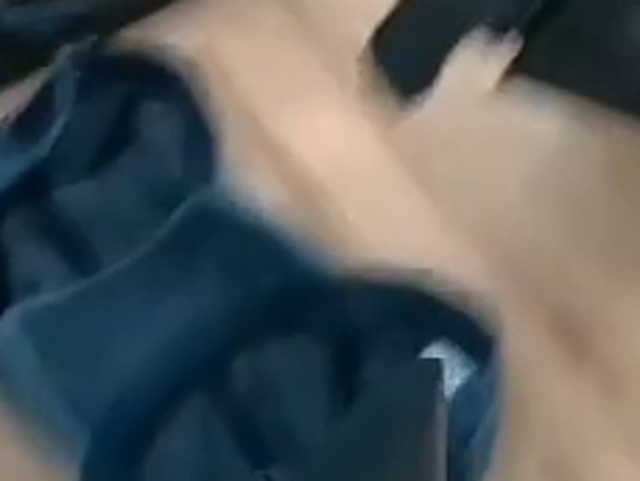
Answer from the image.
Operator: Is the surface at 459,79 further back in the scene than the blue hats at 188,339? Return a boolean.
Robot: true
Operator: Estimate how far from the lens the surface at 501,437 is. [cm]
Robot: 46.3 centimeters
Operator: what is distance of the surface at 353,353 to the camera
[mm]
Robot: 468 millimeters
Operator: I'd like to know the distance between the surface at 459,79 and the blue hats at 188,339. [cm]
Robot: 23.7 centimeters
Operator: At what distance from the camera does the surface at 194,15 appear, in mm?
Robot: 661 millimeters
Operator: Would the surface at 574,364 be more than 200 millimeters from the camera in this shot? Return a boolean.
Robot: true
